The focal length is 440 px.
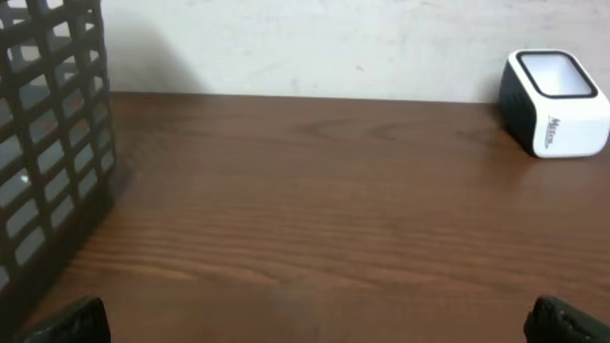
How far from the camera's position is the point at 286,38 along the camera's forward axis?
0.566 metres

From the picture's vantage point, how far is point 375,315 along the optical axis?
298mm

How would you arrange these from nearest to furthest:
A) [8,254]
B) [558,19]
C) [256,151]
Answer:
[8,254] → [256,151] → [558,19]

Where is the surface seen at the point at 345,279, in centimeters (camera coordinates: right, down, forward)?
(3.0, 8.1, 32.5)

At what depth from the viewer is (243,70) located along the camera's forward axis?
1.941 feet

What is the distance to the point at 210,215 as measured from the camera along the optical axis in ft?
1.277

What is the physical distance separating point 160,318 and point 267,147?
0.786 ft

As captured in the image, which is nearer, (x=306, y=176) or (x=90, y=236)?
(x=90, y=236)

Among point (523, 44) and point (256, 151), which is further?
point (523, 44)

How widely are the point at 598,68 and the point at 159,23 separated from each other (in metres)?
0.583

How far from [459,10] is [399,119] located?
0.154 m

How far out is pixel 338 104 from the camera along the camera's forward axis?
587 millimetres

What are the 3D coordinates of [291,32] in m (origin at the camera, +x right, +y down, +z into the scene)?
(-0.017, -0.180, 0.561)

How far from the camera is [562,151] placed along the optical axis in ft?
1.524

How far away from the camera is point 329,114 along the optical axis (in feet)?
1.846

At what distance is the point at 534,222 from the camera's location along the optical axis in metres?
0.380

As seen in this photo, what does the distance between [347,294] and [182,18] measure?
1.384ft

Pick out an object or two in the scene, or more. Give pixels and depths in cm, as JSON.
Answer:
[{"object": "scanner", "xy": [557, 102], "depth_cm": 44.5}]
